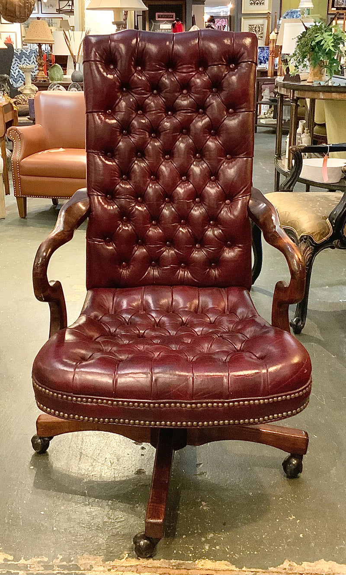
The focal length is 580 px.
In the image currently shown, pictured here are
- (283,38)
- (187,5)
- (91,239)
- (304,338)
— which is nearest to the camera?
(91,239)

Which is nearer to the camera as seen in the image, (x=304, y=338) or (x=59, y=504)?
(x=59, y=504)

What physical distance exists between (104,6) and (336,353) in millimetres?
2814

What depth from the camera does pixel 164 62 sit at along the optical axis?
1797 mm

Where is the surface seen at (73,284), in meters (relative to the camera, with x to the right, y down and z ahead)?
(-0.50, -0.01, 2.88)

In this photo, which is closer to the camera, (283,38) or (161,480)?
(161,480)

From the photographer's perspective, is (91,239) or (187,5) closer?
(91,239)

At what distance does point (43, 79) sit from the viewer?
6.43m

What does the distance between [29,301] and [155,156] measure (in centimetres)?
114

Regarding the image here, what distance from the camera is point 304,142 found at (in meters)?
4.25

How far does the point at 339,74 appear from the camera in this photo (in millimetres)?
4551

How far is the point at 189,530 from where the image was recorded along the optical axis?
142 centimetres

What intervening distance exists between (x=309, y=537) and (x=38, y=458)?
0.78 metres

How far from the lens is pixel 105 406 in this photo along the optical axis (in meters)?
1.26

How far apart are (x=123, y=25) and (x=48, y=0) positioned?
27.6 ft

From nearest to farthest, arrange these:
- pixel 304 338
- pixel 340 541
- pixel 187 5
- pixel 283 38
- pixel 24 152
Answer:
1. pixel 340 541
2. pixel 304 338
3. pixel 24 152
4. pixel 283 38
5. pixel 187 5

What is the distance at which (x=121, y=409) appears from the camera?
125 cm

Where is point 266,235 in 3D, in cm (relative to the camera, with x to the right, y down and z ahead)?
(26, -15, 160)

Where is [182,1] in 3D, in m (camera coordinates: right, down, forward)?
(0.17, -5.13, 10.37)

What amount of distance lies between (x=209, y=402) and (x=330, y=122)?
3.66 m

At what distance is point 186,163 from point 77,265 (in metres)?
1.45

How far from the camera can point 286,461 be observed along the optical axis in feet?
5.26

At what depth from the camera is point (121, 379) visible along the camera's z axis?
49.6 inches
